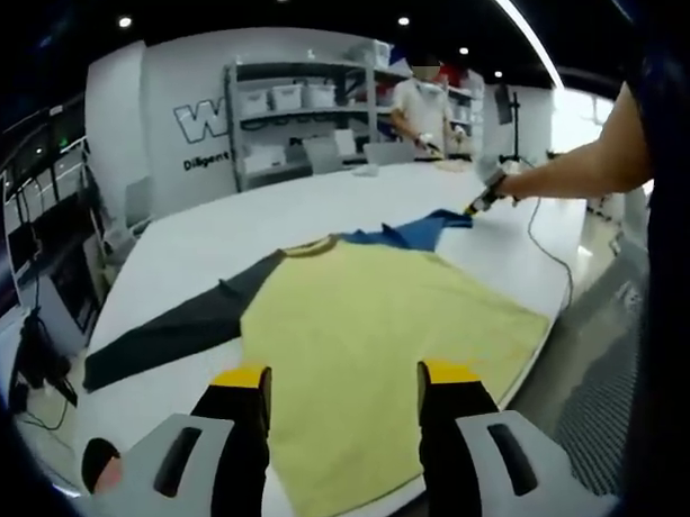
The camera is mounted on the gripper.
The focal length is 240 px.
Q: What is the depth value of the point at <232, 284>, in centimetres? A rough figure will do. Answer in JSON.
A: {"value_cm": 37}
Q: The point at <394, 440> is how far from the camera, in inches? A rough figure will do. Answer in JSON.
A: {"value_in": 6}
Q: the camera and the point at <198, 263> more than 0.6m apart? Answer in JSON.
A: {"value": false}
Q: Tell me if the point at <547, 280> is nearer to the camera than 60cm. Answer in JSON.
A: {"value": true}
